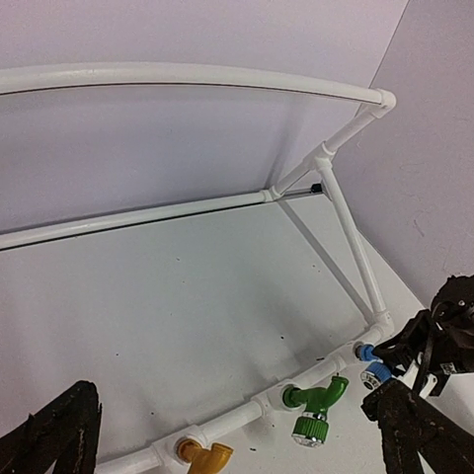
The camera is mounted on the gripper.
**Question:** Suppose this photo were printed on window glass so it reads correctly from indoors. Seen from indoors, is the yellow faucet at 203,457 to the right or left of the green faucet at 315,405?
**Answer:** Left.

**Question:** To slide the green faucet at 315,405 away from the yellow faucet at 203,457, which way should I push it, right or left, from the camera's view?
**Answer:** Right.

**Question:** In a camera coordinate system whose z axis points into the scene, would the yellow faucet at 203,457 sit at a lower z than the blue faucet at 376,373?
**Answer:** Yes.

